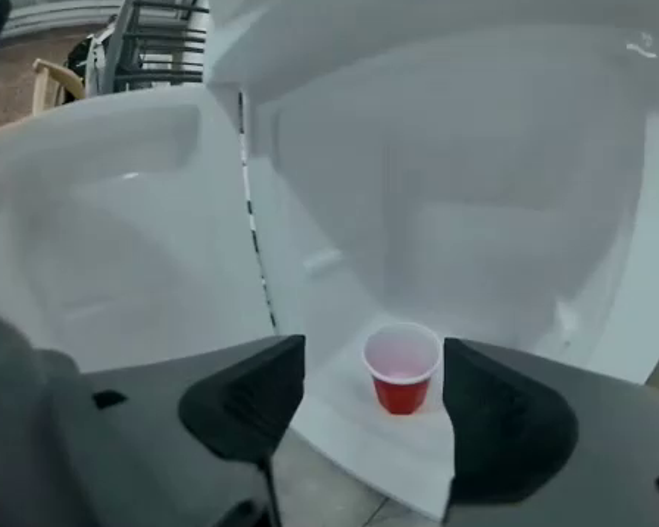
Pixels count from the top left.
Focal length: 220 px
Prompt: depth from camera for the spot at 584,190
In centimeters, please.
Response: 16.0 cm

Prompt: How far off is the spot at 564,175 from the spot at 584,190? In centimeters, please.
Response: 3.6 cm

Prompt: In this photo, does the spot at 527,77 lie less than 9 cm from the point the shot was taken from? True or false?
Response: false

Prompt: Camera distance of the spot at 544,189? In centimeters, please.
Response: 19.9 cm

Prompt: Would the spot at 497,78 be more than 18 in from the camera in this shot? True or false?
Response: false

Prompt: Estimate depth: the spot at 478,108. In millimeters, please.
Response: 215 mm

